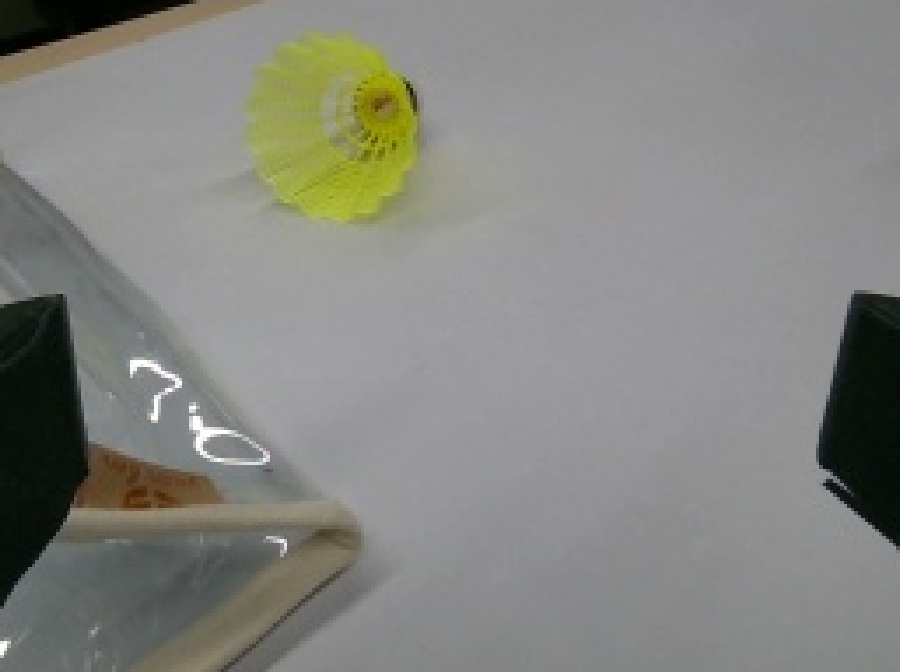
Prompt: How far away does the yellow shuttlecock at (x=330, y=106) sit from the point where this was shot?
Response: 28.2 centimeters or so.

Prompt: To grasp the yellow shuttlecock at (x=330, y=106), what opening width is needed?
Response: roughly 6.3 centimeters

